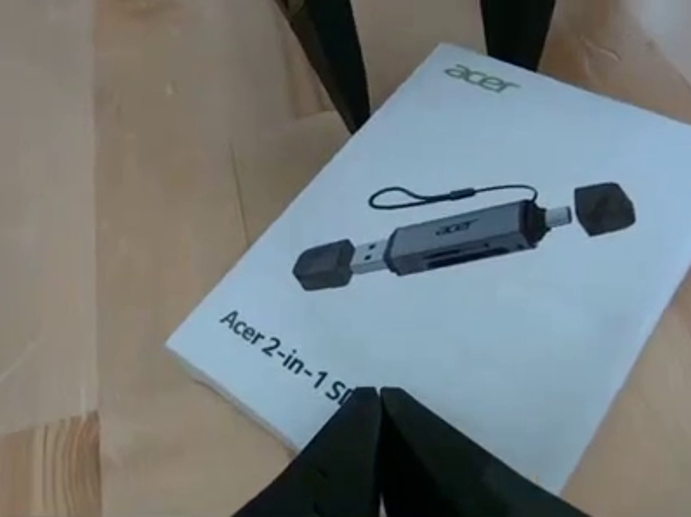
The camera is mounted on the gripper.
Quick one: is the white box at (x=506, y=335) leftward of the tool tip? (Y/N)
N
How far is the white box displaced vertically from the end effector's aim, in the end effector frame, in centimeters?
1.0 up
